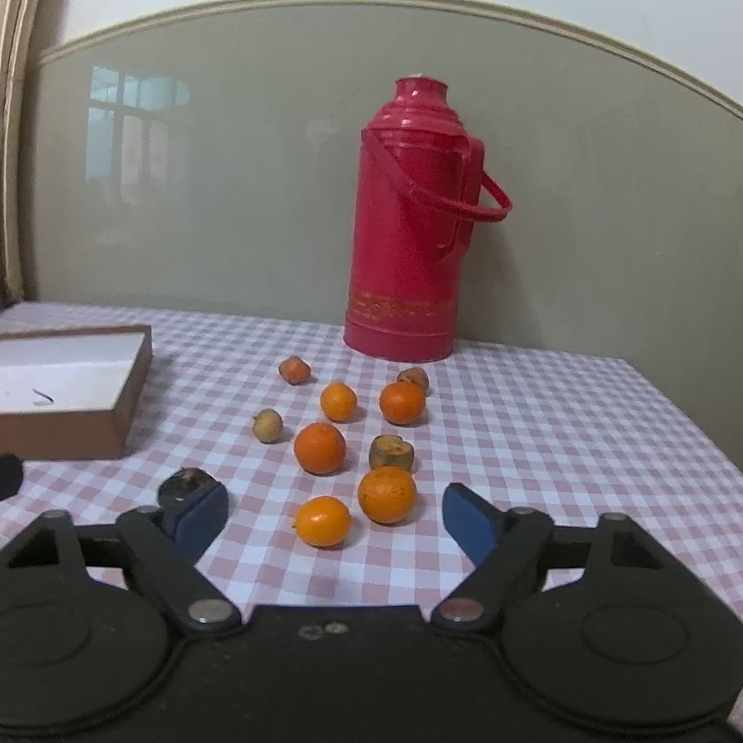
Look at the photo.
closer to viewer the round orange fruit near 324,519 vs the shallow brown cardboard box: the round orange fruit
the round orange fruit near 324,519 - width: 31 millimetres
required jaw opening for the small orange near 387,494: 35 millimetres
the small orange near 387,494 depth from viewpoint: 242 millimetres
